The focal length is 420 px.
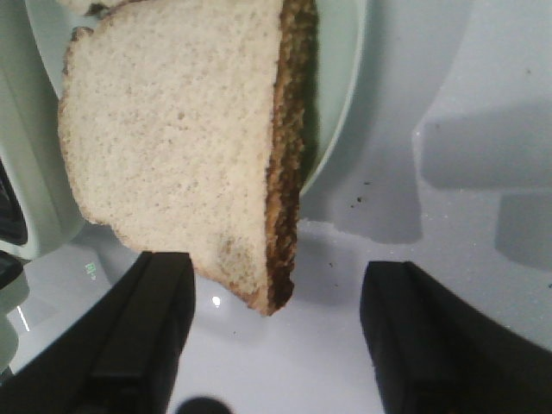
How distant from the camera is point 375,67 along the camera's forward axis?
133 mm

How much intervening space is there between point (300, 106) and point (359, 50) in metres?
0.03

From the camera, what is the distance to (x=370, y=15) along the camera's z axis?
0.420 feet

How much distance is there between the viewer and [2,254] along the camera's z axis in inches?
10.03

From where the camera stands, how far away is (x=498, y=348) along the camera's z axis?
0.239 ft

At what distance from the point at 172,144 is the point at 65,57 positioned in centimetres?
8.1

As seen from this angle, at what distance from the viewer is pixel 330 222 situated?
0.546ft

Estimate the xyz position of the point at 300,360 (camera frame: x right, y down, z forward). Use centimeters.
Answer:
(1.2, 8.5, 20.9)

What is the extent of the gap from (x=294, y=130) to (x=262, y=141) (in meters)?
0.01

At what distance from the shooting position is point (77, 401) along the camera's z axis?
2.59 inches

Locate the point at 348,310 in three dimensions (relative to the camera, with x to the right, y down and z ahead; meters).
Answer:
(0.030, 0.051, 0.177)

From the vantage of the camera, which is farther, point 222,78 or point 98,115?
point 98,115

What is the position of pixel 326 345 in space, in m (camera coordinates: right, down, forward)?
(0.023, 0.072, 0.194)

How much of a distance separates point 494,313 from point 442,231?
0.03 metres

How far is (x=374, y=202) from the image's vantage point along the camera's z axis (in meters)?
0.15

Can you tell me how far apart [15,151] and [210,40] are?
0.421 ft

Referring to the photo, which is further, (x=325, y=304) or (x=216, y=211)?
(x=325, y=304)

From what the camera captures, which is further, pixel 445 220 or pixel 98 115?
pixel 98 115

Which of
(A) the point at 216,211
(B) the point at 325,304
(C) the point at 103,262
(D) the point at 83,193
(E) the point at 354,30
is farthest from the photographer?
(C) the point at 103,262

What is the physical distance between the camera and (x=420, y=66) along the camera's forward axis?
12.5 centimetres

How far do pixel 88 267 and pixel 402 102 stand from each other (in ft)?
0.95

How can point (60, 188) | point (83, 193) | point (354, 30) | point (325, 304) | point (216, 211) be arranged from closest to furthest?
1. point (354, 30)
2. point (216, 211)
3. point (325, 304)
4. point (83, 193)
5. point (60, 188)

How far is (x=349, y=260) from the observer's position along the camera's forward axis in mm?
167
